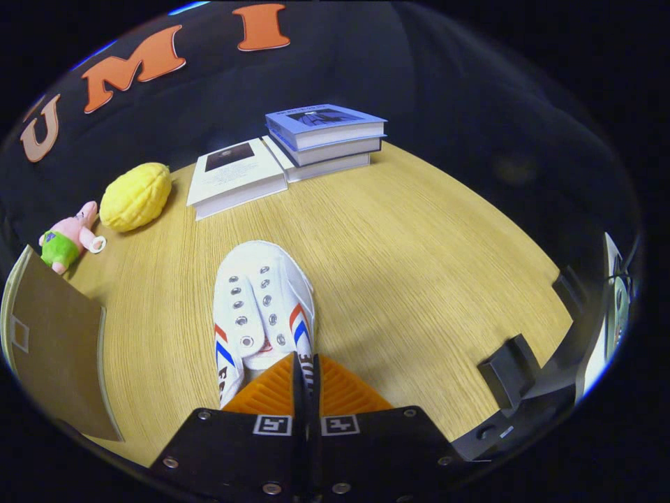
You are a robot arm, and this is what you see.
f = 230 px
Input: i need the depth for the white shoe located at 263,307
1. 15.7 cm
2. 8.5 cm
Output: 1
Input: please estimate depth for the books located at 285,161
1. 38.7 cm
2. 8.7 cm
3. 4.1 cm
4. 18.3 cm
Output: 1
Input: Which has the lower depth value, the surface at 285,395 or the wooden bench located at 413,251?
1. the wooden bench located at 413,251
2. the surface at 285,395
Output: 2
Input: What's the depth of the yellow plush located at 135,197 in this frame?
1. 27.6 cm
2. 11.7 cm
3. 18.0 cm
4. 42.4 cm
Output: 1
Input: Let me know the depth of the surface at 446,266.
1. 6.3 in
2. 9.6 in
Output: 2
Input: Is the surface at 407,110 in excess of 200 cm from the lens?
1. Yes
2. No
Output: 2
